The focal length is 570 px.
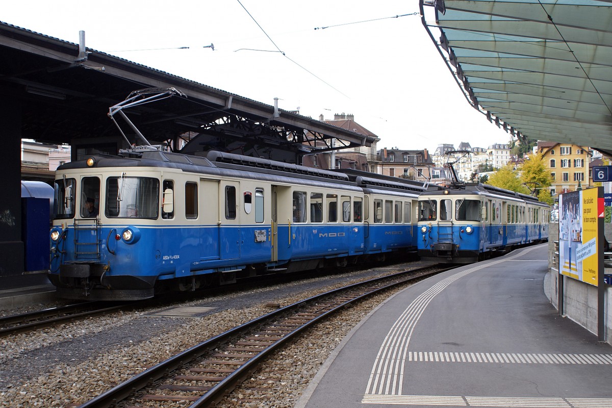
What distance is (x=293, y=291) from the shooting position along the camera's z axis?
14.2 metres

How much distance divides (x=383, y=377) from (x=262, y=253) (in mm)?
8531

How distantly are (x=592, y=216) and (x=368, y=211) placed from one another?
13.2 meters

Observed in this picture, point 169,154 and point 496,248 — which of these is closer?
point 169,154

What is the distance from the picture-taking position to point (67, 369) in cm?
683

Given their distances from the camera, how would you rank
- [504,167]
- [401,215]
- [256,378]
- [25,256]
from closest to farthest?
[256,378] < [25,256] < [401,215] < [504,167]

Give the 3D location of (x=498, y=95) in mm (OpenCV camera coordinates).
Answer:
(5377, -3041, 15922)

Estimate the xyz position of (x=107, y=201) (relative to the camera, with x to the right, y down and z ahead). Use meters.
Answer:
(-3.85, -0.05, 11.08)

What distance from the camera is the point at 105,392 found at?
560cm

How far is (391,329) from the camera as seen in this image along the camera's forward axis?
28.8 feet

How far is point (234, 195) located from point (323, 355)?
636 centimetres

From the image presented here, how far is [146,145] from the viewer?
12383mm

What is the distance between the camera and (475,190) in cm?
2161

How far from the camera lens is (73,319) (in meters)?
9.98

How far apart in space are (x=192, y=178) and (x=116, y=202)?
1.65m

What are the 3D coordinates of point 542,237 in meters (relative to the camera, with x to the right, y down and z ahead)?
(16.18, 2.29, 39.03)

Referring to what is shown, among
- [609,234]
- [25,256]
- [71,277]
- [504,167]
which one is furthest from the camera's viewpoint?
[504,167]

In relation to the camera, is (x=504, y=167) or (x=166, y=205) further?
(x=504, y=167)

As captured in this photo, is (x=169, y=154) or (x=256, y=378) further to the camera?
(x=169, y=154)

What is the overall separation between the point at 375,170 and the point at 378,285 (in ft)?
200

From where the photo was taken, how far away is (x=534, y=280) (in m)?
14.4

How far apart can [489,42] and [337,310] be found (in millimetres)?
6265

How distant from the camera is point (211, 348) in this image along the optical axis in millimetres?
7816
